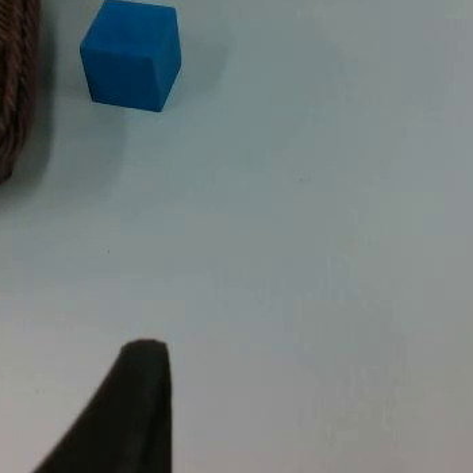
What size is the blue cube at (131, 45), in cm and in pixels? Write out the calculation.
Physical size: about 6.7 cm
Opposite edges: (123, 106), (138, 3)
Size in pixels = sqrt((138 - 123)^2 + (106 - 3)^2) = 104 px
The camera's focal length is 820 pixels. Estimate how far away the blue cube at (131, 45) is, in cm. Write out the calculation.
Depth = focal length * physical size / size in pixels = 820 * 6.7 / 104 = 52.8 cm
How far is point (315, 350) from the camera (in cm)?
42.2
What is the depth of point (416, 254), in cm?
45.4
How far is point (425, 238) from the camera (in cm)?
46.1
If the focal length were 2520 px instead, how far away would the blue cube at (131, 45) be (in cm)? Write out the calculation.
Depth = focal length * physical size / size in pixels = 2520 * 6.7 / 104 = 162.3 cm
